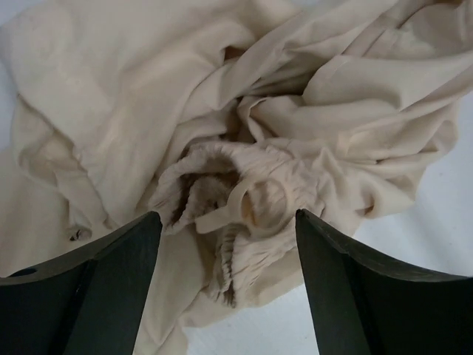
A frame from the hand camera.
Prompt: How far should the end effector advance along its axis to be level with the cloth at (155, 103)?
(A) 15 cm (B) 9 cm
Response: B

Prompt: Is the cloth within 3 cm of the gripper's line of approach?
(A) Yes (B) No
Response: B

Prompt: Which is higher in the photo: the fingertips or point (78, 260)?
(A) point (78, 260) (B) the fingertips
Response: B

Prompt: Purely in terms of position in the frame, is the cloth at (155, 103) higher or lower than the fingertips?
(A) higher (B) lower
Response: A

